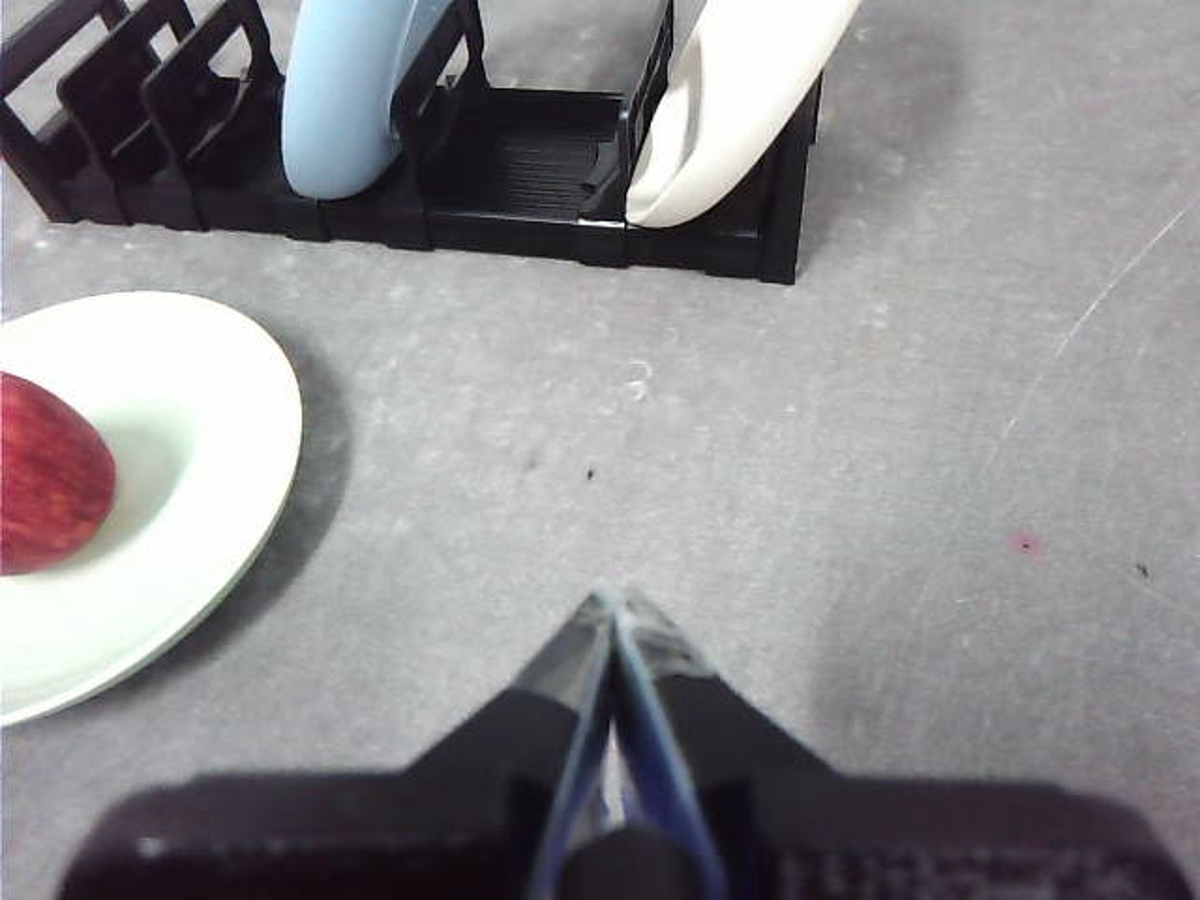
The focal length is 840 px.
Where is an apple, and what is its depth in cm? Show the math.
Pixel: (47, 495)
Endpoints: (59, 398), (59, 561)
Size in the image = 561 - 398 = 163 px
True size ≈ 5.9 cm
Distance = focal length * true size / size in the image = 840 * 5.9 / 163 = 30.4 cm
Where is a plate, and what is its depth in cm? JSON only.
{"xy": [179, 471], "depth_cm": 35.0}
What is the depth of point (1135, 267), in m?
0.371
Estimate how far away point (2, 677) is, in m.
0.292
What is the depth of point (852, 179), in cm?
42.4
